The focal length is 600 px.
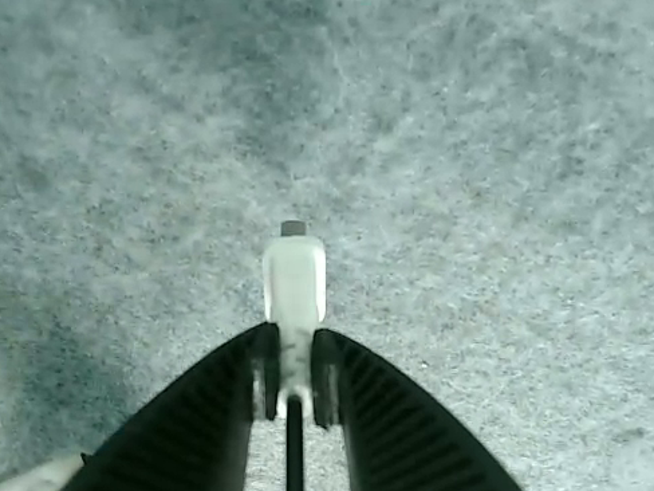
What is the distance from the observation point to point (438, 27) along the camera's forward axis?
15.5 centimetres

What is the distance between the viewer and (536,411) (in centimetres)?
22.2

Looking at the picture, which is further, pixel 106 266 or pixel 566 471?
pixel 566 471

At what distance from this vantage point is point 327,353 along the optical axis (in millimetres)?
121

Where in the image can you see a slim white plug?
[295,283]

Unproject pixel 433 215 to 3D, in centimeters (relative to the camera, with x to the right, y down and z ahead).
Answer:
(3.3, -0.9, 18.3)

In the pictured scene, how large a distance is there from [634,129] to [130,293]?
0.165 meters

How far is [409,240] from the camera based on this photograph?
0.188 metres

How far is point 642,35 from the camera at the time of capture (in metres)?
0.154

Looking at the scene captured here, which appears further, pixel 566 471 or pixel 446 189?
pixel 566 471

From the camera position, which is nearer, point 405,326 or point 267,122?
point 267,122

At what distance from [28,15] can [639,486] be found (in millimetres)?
265

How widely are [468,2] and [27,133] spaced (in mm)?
130

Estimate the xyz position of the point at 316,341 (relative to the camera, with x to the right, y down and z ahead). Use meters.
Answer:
(-0.002, 0.020, 0.127)

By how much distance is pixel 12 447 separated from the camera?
248 mm

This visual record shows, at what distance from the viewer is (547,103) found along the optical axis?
0.164m

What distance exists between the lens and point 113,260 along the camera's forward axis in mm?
202

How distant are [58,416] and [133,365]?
0.140 ft
